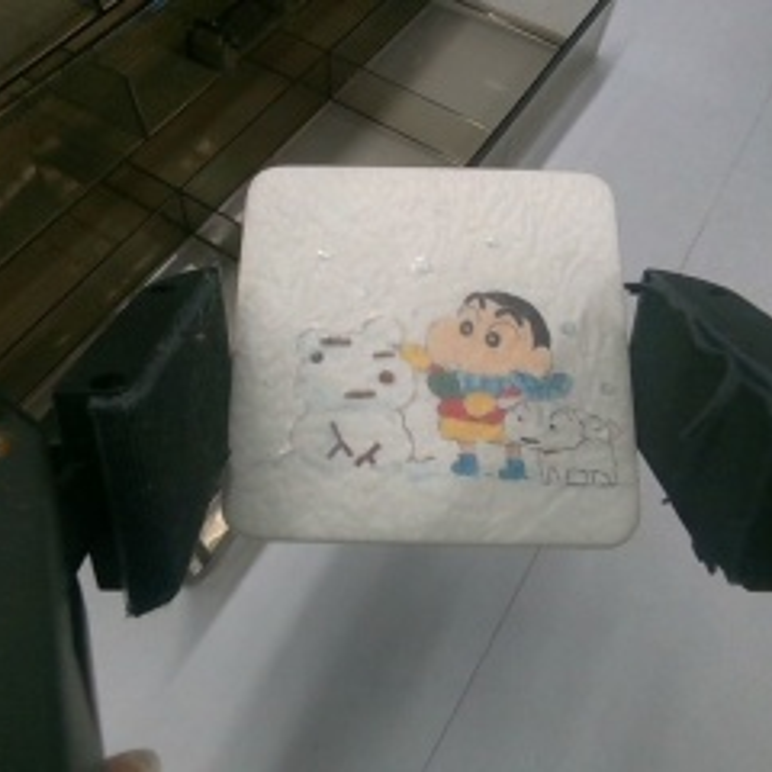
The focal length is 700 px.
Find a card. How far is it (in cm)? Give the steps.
Position in the image: (432, 410)
Endpoints: (235, 351), (624, 359)
Apparent size = sqrt((624 - 235)**2 + (359 - 351)**2) = 389 px
Physical size ~ 5.2 cm
Depth = focal length * physical size / apparent size = 700 * 5.2 / 389 = 9.4 cm
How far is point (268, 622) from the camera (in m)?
0.156
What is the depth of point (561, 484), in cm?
8.9
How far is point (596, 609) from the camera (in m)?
0.158
